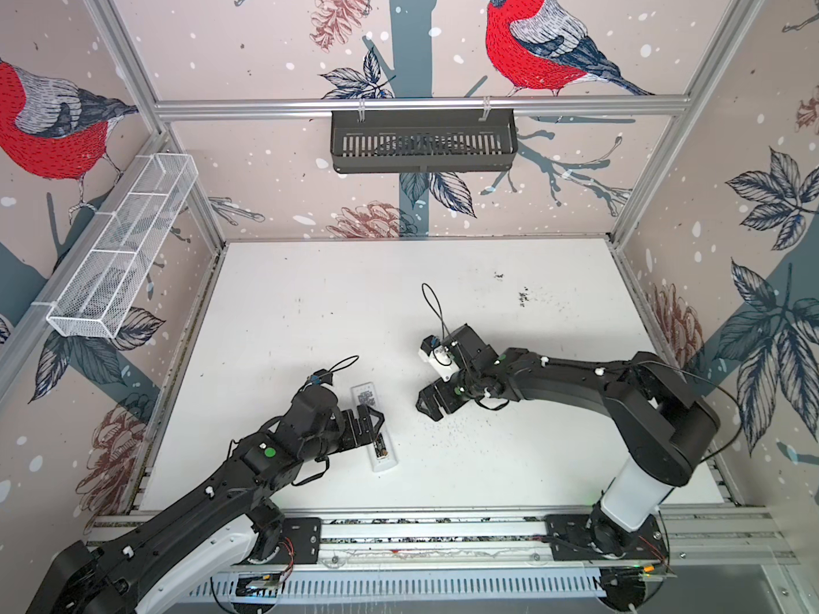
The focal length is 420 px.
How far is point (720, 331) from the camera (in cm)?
86.8
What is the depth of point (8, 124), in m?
0.635
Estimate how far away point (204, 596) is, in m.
0.704
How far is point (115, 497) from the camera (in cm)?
84.0
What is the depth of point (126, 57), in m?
0.865
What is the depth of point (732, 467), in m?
0.857
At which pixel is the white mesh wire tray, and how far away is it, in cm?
(94, 300), 72.2 cm
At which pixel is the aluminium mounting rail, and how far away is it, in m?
(735, 538), 0.750 m
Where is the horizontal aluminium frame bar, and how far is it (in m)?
(643, 107), 0.959 m
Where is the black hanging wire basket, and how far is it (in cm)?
(361, 140), 97.9 cm
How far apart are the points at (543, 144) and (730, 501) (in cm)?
85.0
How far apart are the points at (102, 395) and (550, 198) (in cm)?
117.0
